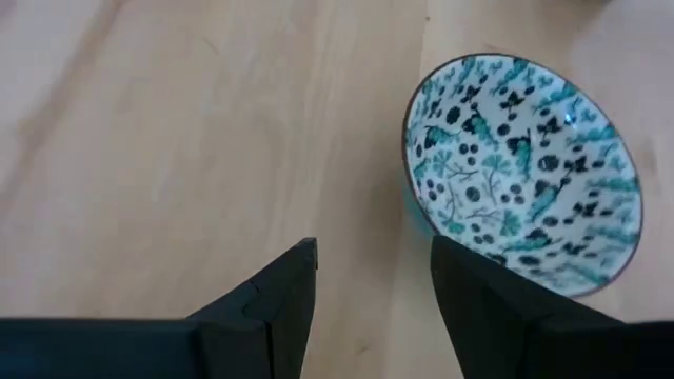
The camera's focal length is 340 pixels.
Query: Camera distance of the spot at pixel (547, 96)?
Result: The depth is 0.176 m.
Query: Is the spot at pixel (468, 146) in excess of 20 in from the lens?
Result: No
